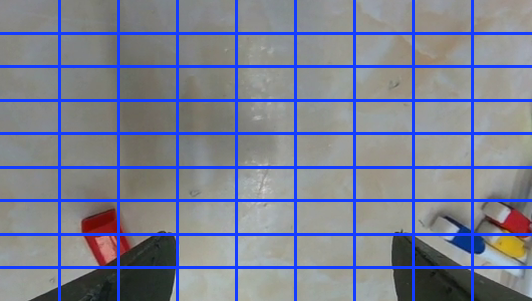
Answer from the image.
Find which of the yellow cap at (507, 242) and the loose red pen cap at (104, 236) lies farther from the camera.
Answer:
The yellow cap, by depth.
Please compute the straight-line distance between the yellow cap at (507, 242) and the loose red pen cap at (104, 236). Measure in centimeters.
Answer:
That's roughly 22.0 cm.
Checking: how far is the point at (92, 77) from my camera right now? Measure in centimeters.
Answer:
That's 15.1 cm.
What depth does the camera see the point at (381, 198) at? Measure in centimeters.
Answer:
Approximately 21.6 cm.
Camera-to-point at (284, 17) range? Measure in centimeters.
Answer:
About 16.9 cm.
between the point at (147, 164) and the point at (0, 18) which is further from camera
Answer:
The farther one is the point at (147, 164).
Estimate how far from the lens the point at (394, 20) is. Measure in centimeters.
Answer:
Approximately 18.6 cm.
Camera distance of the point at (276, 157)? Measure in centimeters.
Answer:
Around 18.6 cm.
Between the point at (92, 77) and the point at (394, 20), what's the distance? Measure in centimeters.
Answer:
Best guess: 12.2 cm.
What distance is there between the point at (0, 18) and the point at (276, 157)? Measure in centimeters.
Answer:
The distance is about 10.7 cm.
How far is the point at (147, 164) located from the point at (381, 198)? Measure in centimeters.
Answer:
About 11.6 cm, straight-line.
